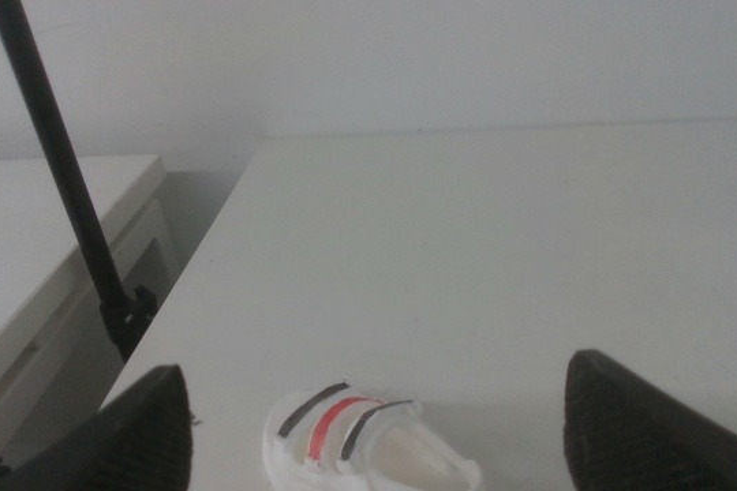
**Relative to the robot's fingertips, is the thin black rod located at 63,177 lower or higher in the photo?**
The thin black rod located at 63,177 is higher in the photo.

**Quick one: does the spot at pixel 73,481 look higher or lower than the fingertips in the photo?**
In the photo, the spot at pixel 73,481 appears lower than the fingertips.

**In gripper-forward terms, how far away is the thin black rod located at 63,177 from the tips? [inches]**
The thin black rod located at 63,177 is 12.5 inches ahead.

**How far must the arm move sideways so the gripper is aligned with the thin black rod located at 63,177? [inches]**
Something like 8.3 inches left.

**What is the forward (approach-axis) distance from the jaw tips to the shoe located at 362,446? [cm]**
Roughly 10.1 centimetres.

